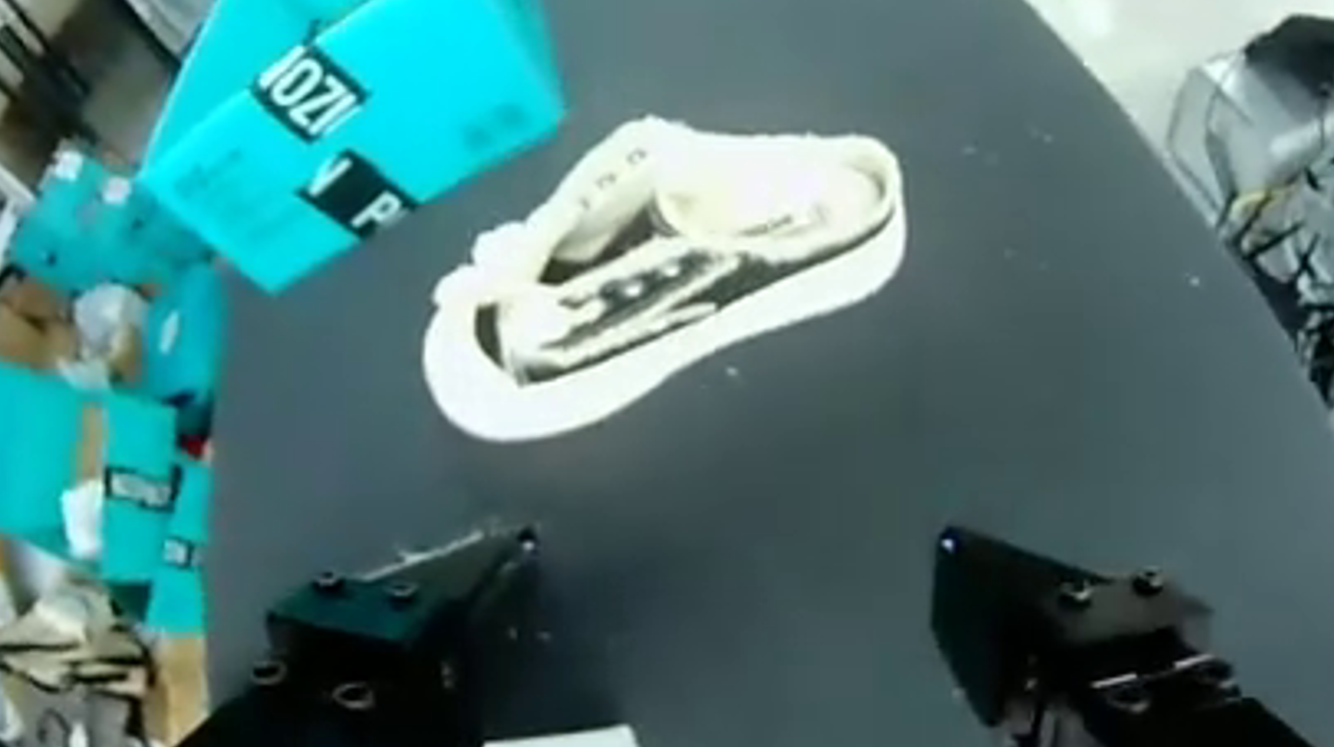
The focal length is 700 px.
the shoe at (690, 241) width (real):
11.4 cm
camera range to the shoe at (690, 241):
28.0 cm
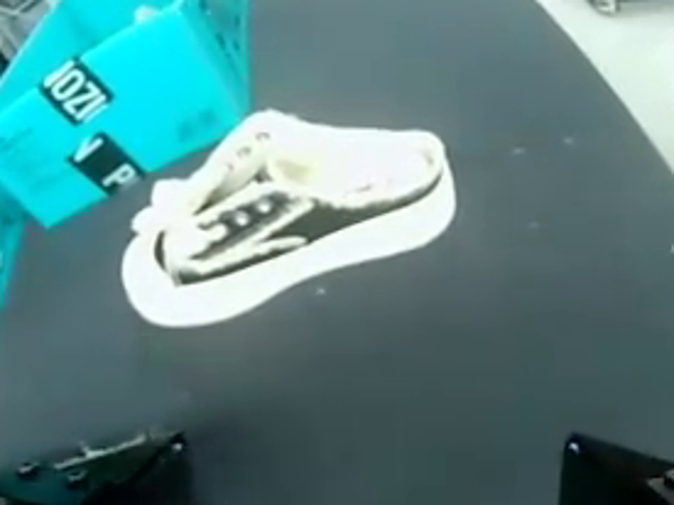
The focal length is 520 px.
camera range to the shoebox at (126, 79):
42.7 cm
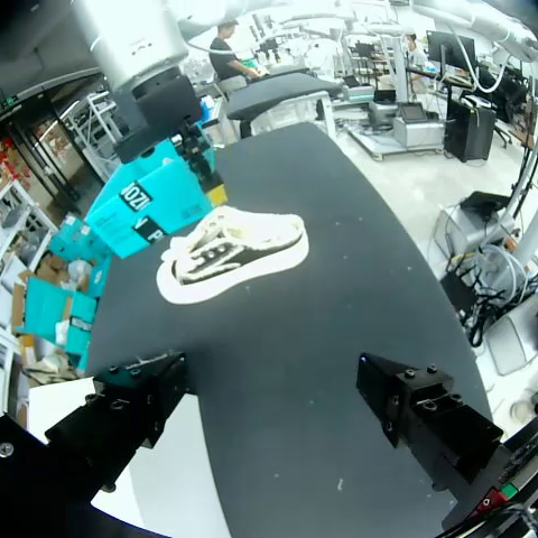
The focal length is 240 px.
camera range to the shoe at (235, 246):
31.0 cm
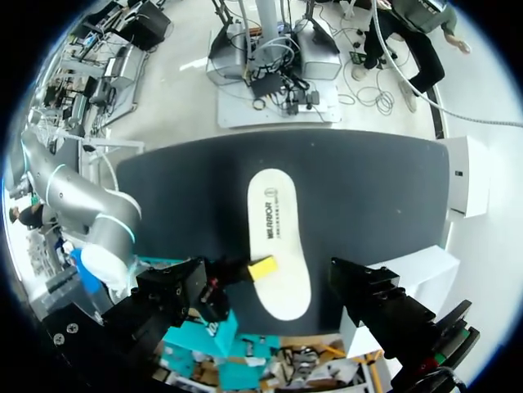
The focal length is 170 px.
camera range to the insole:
24.0 cm
